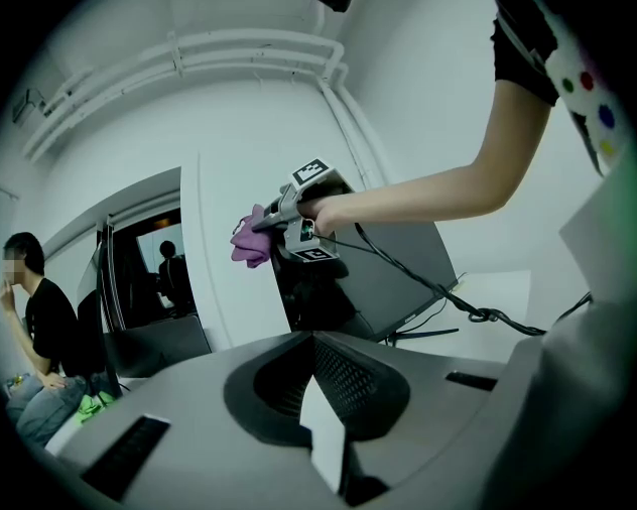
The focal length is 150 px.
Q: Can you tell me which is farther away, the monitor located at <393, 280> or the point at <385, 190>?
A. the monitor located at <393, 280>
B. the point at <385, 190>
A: A
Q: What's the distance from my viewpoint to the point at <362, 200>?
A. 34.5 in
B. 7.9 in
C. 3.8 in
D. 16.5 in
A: B
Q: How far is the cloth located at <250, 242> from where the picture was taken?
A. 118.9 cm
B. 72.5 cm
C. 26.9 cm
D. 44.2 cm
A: C
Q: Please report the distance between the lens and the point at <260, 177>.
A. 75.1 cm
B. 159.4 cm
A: A
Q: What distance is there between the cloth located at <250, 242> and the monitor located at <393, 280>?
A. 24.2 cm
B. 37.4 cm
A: B
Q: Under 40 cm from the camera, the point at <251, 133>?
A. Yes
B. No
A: B
